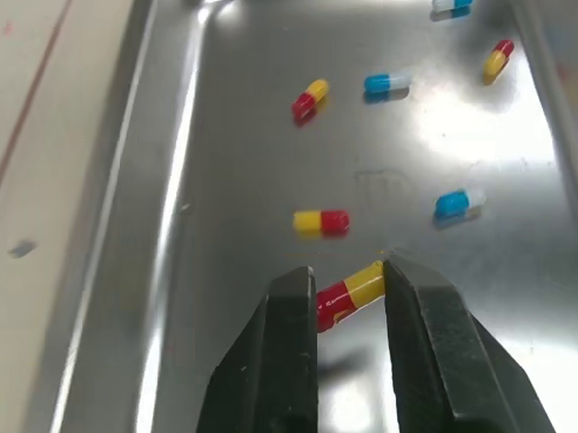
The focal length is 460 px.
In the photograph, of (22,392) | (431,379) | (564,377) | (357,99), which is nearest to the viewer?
(431,379)

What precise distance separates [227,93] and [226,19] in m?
0.054

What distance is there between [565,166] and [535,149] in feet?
0.043

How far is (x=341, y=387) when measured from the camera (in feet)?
0.474

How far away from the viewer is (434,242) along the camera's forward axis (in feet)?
0.540

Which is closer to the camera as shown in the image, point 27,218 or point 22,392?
point 22,392

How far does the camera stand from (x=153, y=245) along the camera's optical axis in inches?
7.02

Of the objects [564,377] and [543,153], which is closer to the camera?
[564,377]

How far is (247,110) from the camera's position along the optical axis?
212mm

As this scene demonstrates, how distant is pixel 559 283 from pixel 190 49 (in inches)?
7.62

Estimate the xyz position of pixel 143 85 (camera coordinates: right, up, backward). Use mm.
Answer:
(-62, 56, -204)

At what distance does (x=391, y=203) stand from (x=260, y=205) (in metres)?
0.051

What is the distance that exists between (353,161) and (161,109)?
8.7 centimetres

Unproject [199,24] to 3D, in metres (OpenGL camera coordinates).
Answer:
(-0.046, 0.099, -0.243)

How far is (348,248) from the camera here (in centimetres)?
16.9

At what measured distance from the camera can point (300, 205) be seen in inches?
7.16

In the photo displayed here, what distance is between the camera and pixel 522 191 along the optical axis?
0.169 m

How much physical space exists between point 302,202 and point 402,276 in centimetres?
10.1

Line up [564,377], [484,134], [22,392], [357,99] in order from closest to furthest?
[564,377] < [22,392] < [484,134] < [357,99]

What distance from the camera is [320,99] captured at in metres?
0.209

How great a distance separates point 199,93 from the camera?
0.728ft

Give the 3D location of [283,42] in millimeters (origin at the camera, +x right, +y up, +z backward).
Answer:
(-2, 85, -231)
